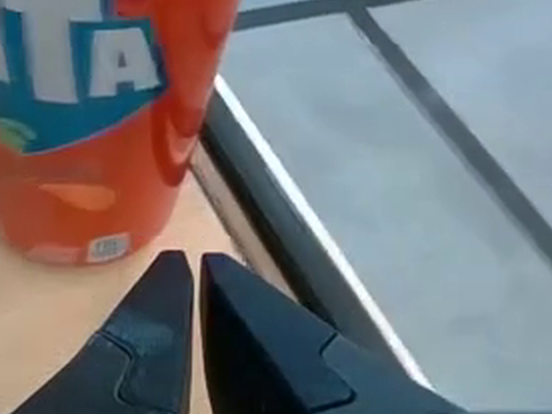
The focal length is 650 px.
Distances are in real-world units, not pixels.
Question: Give me the direct distance from point column 499, row 279 to point column 497, row 247. A rough figure will do.
Answer: approximately 8 cm

Question: What's the distance from my viewpoint to point column 173, row 125? A rough figure will do.
Answer: approximately 14 cm

Question: Tell me the distance from the viewpoint to point column 285, row 359. A rough figure will do.
Answer: approximately 7 cm

Question: How far is point column 29, row 65 from me, looking through this camera? A rough figure will do.
Answer: approximately 11 cm

Question: Say the depth of point column 365, row 209. A rough figure will do.
Answer: approximately 153 cm

Question: Find the distance between point column 497, row 247 and the camera. A rough figure will do.
Answer: approximately 157 cm

Question: What is the distance between the camera and point column 499, row 279? A rough figure will do.
Answer: approximately 152 cm

Question: How far away does point column 231, row 61 sit from the point where this was shot? A rough figure will do.
Answer: approximately 169 cm

